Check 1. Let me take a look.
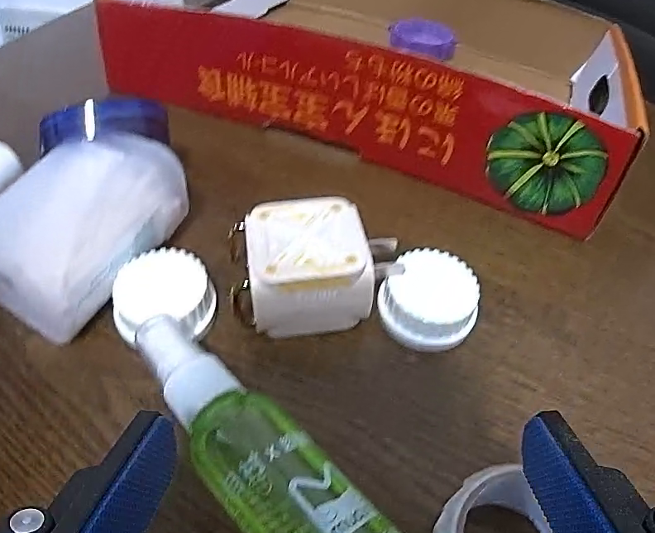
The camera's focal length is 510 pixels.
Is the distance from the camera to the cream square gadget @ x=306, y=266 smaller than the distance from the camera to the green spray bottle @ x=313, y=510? No.
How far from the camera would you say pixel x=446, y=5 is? Close to 392 millimetres.
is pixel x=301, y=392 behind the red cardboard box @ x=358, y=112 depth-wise No.
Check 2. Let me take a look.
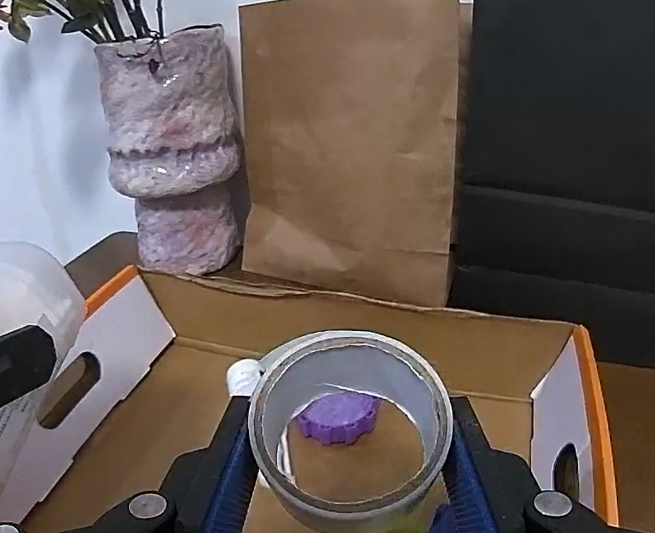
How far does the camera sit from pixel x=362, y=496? Somewhere near 268 millimetres.
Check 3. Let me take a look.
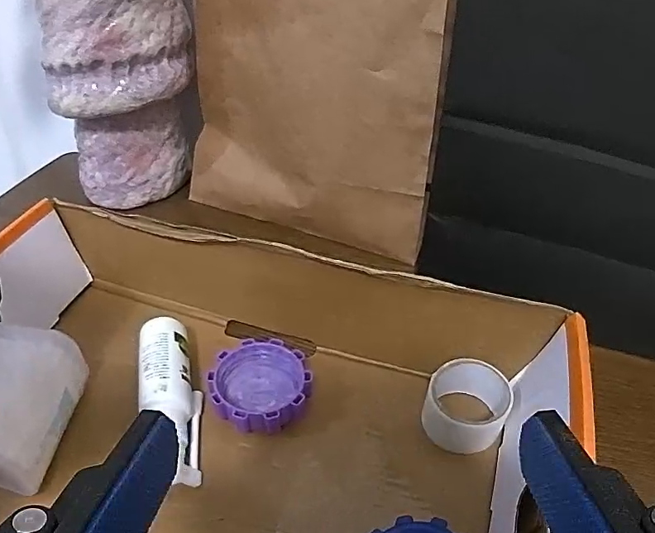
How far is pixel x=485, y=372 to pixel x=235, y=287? Straight line: 147 millimetres.
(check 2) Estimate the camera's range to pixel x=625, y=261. About 326 millimetres from the camera.
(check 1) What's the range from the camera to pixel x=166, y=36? Roughly 266 millimetres from the viewpoint.
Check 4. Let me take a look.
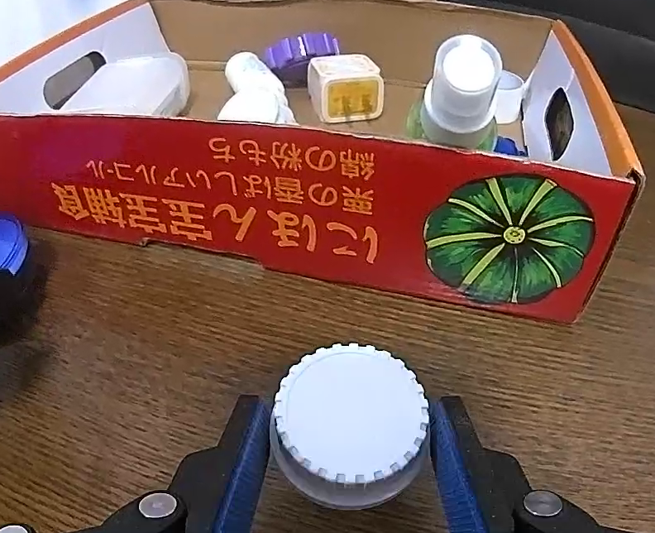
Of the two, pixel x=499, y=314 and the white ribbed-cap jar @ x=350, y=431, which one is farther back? Pixel x=499, y=314.
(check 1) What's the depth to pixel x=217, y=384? Its depth is about 147 millimetres.
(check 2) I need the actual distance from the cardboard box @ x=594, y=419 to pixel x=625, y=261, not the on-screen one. Best guess: 158 millimetres.
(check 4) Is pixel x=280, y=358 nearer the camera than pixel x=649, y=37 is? Yes.
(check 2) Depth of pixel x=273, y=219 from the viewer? 487 millimetres or so.
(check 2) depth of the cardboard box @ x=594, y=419 The depth is 219 millimetres.
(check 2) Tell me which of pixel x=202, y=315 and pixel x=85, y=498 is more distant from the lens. That's pixel x=202, y=315.
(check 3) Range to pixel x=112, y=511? Roughly 76 millimetres from the viewpoint.
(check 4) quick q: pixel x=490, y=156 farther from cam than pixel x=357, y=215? No.
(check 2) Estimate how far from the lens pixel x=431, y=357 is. I'd estimate 332 millimetres.
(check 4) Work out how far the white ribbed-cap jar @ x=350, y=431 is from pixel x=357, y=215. 87 millimetres
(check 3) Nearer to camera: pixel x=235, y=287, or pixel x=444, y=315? It's pixel x=444, y=315.
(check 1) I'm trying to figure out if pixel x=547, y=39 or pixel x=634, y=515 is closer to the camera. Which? That's pixel x=634, y=515.
